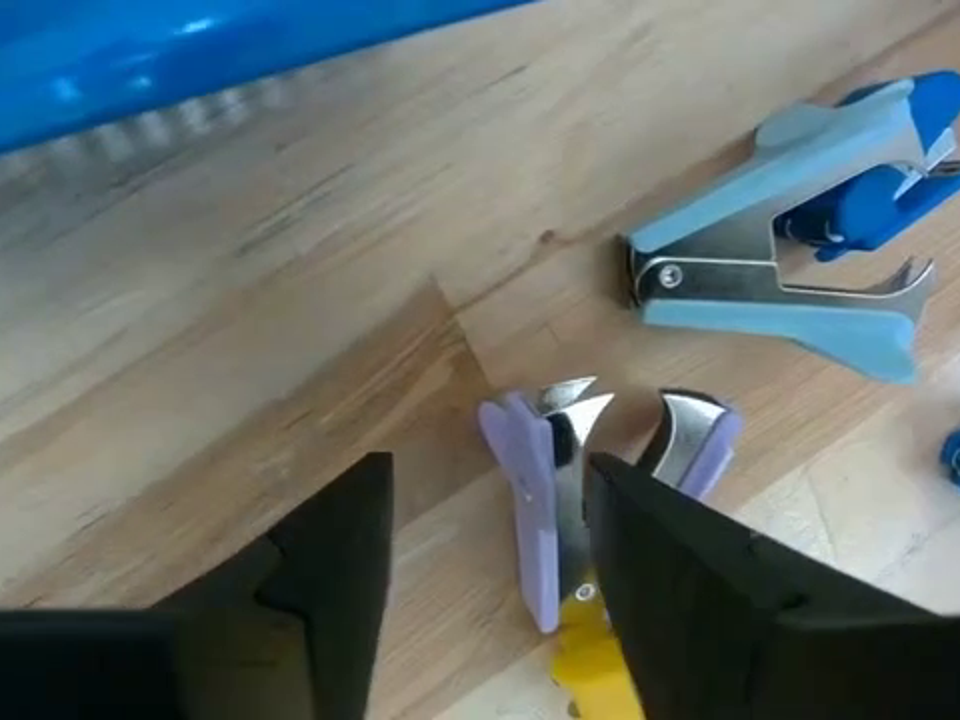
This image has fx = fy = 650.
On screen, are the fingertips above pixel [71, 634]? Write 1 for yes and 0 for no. 1
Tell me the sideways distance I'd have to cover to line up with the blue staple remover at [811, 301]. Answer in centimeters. Right by 5.9 centimeters
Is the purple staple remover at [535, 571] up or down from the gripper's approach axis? Down
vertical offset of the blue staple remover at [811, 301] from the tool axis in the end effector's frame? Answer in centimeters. Up by 2.6 centimeters
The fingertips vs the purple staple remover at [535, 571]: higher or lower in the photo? Higher
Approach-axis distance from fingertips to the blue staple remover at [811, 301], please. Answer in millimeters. 20 millimeters
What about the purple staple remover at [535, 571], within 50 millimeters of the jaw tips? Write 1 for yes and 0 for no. 1
